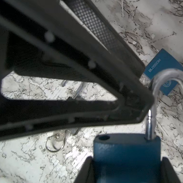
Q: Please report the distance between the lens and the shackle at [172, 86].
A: 6.3 inches.
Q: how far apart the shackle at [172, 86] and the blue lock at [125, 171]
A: 4.4 inches.
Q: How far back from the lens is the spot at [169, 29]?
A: 6.8 inches.
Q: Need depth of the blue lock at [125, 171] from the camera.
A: 3.3 inches.
